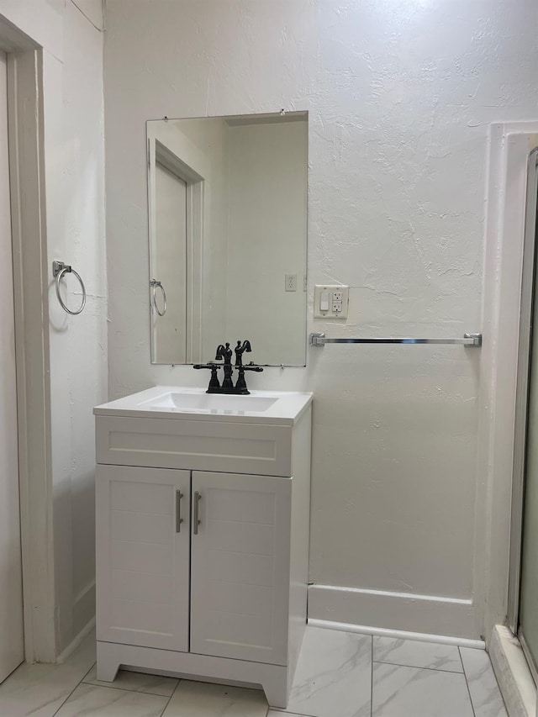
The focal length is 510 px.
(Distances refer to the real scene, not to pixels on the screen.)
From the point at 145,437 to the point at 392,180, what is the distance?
1.12 m

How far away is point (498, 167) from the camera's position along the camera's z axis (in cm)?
161

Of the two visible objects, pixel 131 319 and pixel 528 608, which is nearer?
pixel 528 608

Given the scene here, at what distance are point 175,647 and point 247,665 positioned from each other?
0.69 ft

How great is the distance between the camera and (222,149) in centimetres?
178

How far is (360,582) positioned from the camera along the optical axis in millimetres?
1784

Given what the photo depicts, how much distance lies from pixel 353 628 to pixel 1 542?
1.17 meters

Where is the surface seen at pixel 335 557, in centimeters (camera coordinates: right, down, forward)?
(23, 70, 180)

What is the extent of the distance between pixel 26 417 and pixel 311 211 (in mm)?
1116

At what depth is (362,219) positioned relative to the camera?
1.71 m

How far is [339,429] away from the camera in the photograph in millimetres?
1770

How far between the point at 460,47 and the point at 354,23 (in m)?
0.34

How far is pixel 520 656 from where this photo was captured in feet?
4.89

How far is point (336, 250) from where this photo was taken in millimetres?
1728

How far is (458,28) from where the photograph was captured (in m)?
1.61

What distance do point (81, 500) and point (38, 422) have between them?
35 centimetres

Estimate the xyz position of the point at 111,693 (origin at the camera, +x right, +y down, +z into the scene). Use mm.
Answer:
(-447, 948, 1459)

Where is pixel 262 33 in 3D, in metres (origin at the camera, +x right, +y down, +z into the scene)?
(-0.02, -1.08, 1.71)

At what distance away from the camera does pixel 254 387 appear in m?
1.82
